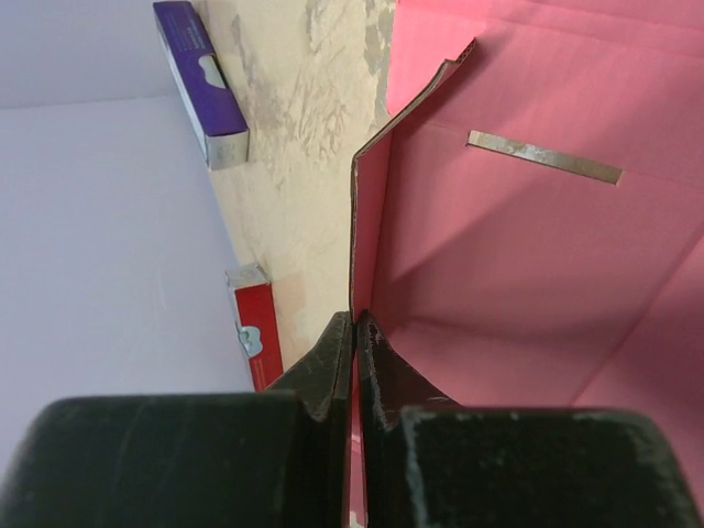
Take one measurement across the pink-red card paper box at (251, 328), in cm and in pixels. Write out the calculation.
True size ≈ 4.5 cm
Edge pixels: (238, 331), (276, 323)
Apparent size = √((276 − 238)² + (331 − 323)²) = 39 px
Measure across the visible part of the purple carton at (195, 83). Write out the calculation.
True size ≈ 4.3 cm
Edge pixels: (179, 90), (222, 73)
Apparent size = √((222 − 179)² + (90 − 73)²) = 46 px
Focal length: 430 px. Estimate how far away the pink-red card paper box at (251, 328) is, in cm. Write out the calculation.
Depth = focal length × true size ÷ apparent size = 430 × 4.5 ÷ 39 = 49.6 cm
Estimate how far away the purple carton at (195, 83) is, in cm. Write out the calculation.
Depth = focal length × true size ÷ apparent size = 430 × 4.3 ÷ 46 = 40.2 cm
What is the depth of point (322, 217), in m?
0.30
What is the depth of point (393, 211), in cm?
13.3
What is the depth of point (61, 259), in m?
0.60
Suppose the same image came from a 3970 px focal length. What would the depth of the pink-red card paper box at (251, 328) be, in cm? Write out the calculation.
Depth = focal length × true size ÷ apparent size = 3970 × 4.5 ÷ 39 = 458.1 cm
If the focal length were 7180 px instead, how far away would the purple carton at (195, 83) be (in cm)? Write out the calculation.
Depth = focal length × true size ÷ apparent size = 7180 × 4.3 ÷ 46 = 671.2 cm
